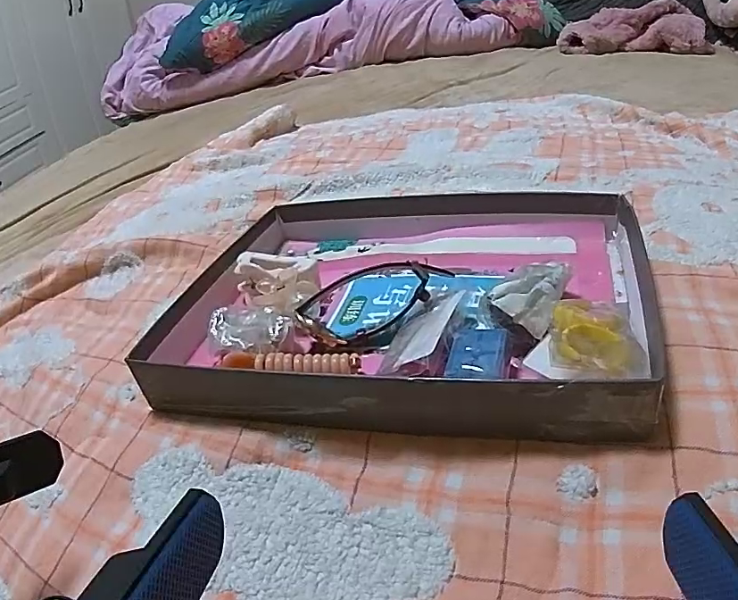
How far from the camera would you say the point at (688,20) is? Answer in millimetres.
~1189 millimetres
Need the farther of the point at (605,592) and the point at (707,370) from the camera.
The point at (707,370)
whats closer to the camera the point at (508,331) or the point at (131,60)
The point at (508,331)
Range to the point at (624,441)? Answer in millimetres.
~233 millimetres
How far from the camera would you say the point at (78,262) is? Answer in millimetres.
~538 millimetres
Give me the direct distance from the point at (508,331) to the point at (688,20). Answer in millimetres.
~1444 millimetres
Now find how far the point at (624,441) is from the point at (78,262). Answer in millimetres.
~546 millimetres
